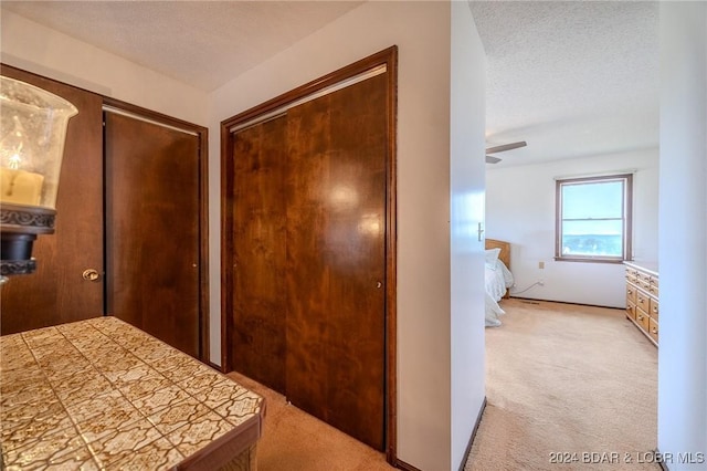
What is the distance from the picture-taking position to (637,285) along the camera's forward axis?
3332 mm

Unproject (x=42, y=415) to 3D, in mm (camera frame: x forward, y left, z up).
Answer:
(606, 668, -386)

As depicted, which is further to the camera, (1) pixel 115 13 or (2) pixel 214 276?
(2) pixel 214 276

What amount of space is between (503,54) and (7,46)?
291cm

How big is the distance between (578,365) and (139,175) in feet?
12.8

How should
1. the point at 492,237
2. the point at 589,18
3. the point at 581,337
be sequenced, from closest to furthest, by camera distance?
1. the point at 589,18
2. the point at 581,337
3. the point at 492,237

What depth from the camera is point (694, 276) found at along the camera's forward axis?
112cm

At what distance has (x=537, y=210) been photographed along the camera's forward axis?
480 centimetres

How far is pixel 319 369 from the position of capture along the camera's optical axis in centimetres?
171

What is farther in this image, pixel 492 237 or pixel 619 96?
pixel 492 237

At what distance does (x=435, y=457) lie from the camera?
1.27 metres

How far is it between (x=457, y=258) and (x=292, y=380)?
4.44 ft

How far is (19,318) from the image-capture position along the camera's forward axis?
60.5 inches

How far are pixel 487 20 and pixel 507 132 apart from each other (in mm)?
2048

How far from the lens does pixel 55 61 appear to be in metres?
1.70

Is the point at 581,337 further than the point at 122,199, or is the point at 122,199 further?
the point at 581,337

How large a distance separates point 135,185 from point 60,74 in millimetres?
723

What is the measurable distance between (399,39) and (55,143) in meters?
1.37

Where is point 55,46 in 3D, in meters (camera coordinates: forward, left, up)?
(1.70, 1.79, 1.13)

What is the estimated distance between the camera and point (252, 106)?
2105 mm

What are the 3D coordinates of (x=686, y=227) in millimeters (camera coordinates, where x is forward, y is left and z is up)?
(1175, -1387, 34)

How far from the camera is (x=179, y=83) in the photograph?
7.43ft

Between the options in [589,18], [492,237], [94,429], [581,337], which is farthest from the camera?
[492,237]
